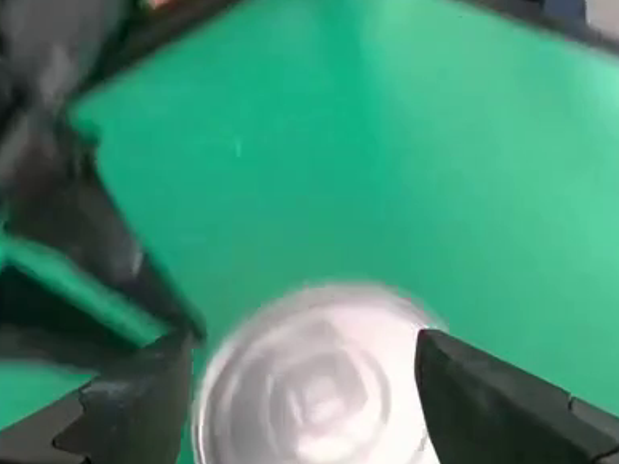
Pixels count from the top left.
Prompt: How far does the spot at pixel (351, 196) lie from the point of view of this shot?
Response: I'd estimate 260 millimeters.

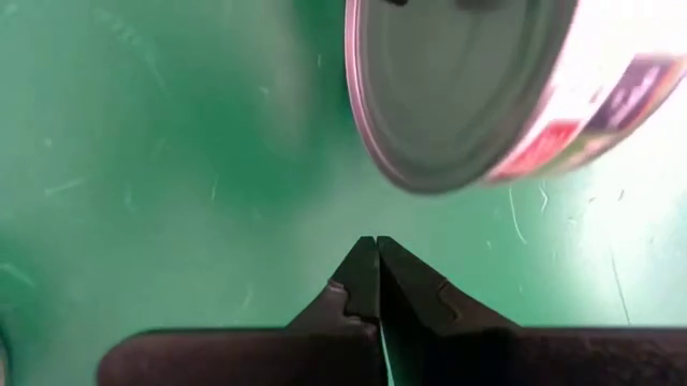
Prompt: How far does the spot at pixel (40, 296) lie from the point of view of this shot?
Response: I'd estimate 114 millimeters.

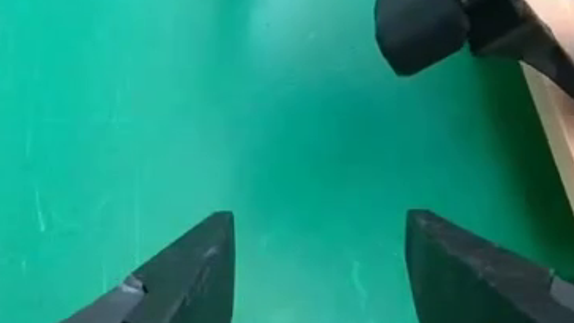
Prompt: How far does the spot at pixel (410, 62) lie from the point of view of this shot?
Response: I'd estimate 231 millimeters.

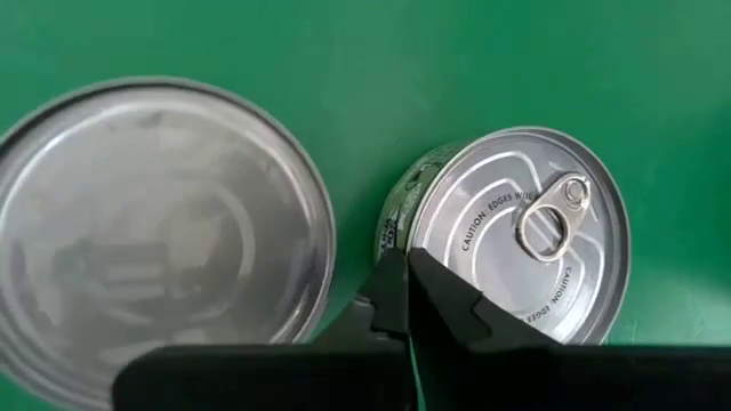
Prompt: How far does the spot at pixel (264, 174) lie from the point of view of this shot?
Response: I'd estimate 98 millimeters.

